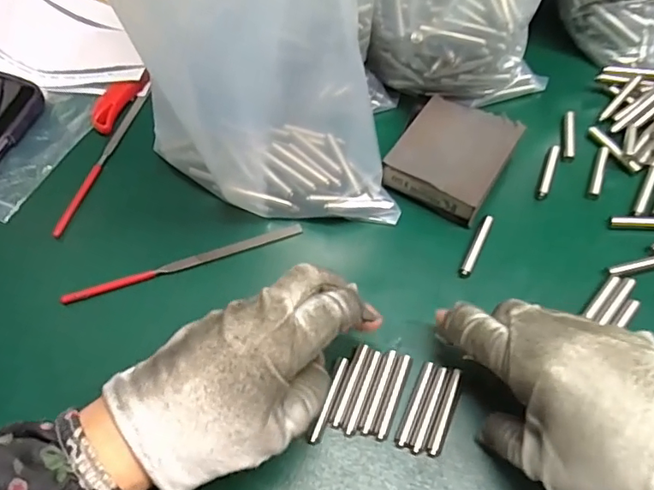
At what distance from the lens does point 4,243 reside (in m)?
0.358

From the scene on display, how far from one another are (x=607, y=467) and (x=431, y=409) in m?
0.097

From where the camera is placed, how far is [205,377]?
0.221 meters

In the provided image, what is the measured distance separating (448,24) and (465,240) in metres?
0.144

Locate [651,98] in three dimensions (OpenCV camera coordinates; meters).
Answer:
(0.249, -0.112, 0.404)

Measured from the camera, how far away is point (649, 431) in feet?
0.647

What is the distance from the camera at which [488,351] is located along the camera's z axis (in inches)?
9.83

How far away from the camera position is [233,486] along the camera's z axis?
0.884 feet

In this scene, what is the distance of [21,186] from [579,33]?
46.1 cm

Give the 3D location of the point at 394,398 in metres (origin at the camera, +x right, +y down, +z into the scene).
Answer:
(0.037, 0.084, 0.289)

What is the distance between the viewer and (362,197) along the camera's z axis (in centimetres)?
35.1

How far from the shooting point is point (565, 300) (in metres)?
0.324

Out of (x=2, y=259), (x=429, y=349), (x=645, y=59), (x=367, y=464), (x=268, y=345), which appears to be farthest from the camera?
(x=645, y=59)

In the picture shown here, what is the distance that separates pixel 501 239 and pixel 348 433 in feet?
0.543

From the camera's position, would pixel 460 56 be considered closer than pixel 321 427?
No

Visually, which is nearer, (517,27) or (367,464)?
(367,464)

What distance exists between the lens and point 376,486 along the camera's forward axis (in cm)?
26.9

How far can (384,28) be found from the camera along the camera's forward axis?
0.383 m

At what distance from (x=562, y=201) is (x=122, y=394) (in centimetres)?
30.8

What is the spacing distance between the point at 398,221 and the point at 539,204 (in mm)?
102

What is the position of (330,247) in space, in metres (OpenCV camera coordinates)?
(0.003, 0.002, 0.354)

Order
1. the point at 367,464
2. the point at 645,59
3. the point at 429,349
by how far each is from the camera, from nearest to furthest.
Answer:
the point at 367,464, the point at 429,349, the point at 645,59

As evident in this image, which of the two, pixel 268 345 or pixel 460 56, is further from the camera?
pixel 460 56
